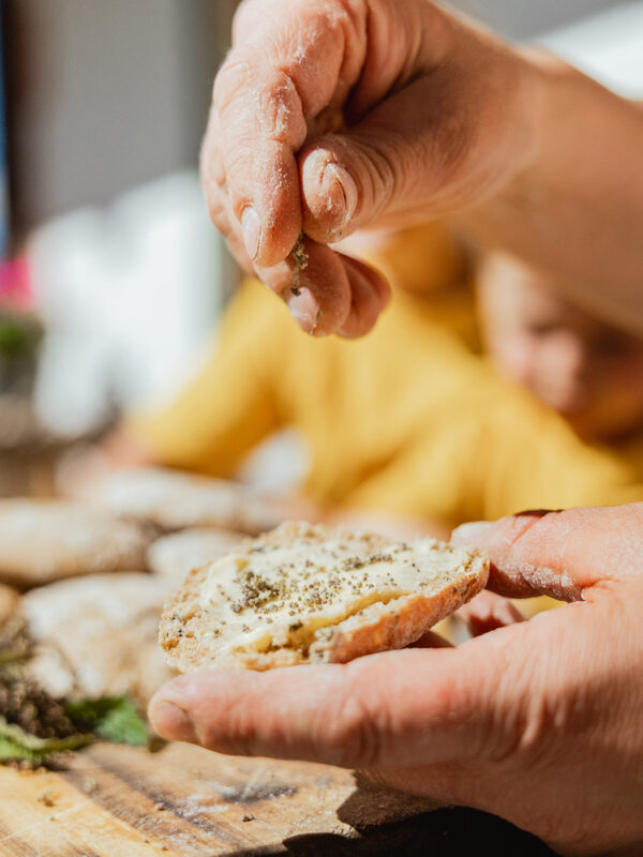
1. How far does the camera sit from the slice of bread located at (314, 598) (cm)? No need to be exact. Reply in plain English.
Measured from the camera, the slice of bread located at (314, 598) is 32 cm away.
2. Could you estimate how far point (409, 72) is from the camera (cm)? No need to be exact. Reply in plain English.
Along the camera's viewing axis, point (409, 72) is 37 cm out.
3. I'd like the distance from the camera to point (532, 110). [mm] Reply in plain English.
From the lens, point (532, 110) is about 402 mm away.
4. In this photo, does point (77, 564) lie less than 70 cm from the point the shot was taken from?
yes
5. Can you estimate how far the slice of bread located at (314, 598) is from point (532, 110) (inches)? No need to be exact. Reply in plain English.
Measured point to point, point (532, 110) and the slice of bread located at (314, 598) are 7 in apart.
